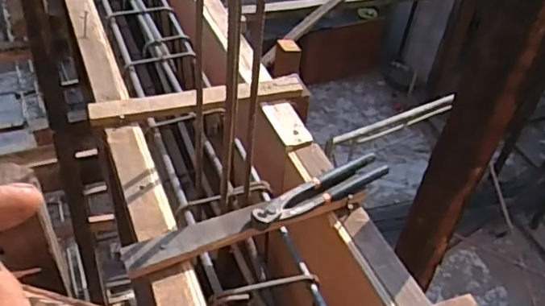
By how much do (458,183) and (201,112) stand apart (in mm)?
408

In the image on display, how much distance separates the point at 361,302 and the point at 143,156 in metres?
0.366

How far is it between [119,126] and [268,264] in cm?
35.2

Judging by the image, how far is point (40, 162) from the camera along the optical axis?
143.8 centimetres

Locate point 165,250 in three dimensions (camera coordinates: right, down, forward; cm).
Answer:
(-12.7, 11.7, 65.5)

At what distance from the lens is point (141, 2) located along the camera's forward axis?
1180mm

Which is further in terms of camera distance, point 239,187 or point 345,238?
point 239,187

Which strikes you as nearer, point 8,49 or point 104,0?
point 104,0

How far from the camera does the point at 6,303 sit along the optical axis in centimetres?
19.8

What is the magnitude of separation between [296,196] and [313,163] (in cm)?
11.0

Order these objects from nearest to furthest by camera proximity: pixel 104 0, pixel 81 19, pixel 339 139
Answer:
pixel 81 19, pixel 104 0, pixel 339 139

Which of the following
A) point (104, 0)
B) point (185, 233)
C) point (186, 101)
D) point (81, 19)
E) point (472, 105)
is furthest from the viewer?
point (104, 0)

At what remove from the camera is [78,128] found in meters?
1.426

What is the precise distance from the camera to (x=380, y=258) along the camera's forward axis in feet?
2.277

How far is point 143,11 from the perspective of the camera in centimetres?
113.5

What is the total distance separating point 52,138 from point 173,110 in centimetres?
63.4

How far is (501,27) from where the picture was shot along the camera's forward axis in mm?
681

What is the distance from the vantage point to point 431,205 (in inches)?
35.66

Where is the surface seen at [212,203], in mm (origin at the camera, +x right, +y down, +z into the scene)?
(-87, 73, 799)

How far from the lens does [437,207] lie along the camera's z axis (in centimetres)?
89.9

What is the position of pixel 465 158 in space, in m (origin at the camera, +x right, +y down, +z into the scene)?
(0.287, 0.008, 0.816)

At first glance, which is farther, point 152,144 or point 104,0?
point 104,0

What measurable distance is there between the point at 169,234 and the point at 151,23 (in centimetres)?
60.9
